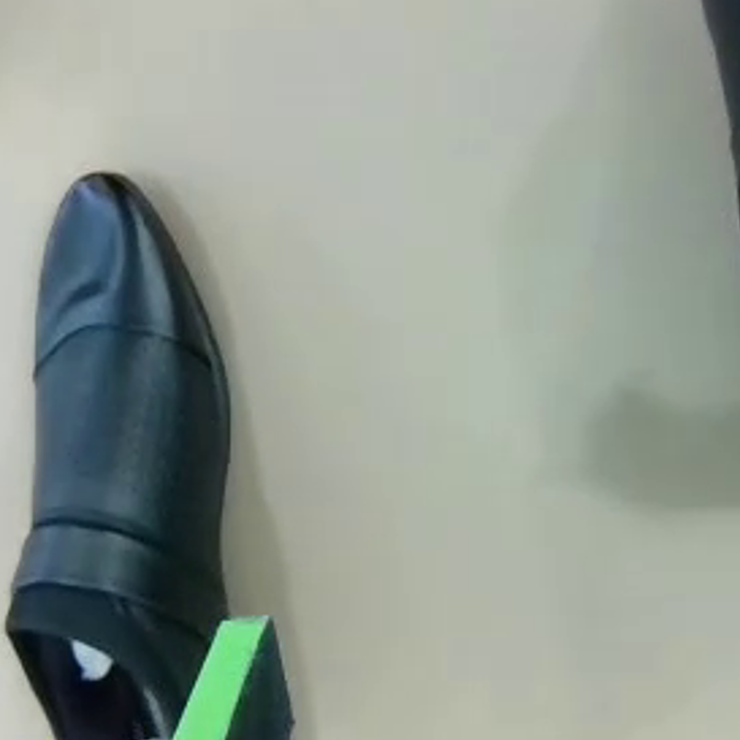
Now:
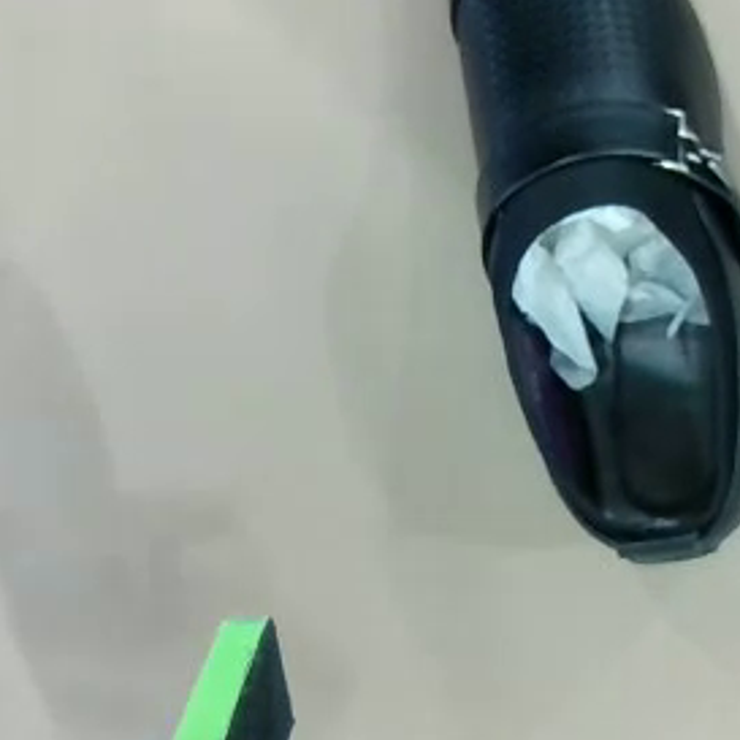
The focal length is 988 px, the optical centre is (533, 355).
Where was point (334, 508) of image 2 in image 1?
[484, 446]
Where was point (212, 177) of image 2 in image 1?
[392, 71]
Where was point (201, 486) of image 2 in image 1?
[330, 408]
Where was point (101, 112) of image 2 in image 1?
out of view
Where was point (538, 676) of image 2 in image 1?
[682, 650]
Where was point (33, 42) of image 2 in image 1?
out of view
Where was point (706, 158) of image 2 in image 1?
out of view
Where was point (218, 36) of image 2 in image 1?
out of view
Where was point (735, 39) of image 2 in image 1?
out of view
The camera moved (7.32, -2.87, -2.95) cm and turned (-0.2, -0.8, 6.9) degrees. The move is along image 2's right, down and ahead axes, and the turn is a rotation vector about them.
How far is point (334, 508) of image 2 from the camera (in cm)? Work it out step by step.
Match in image 1: (484, 446)
Lens distortion: small
Without the rotation = (484, 446) rotated by (0.2, 0.8, -6.9) degrees = (509, 447)
Disparity in x = 509 - 334 = 175 px
Pixels from centre = 509 - 533 = -24 px
Depth = (focal length * move right - pixels from centre * move ahead) / disparity = (988 * 7.32 - (-24) * (-2.95)) / 175 = (7232.16 - 70.8) / 175 = 7161.36 / 175 = 40.9 cm
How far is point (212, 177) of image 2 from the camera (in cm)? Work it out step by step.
Match in image 1: (392, 71)
Lens distortion: too large to triangulate
Depth by eye ~ 39.6 cm
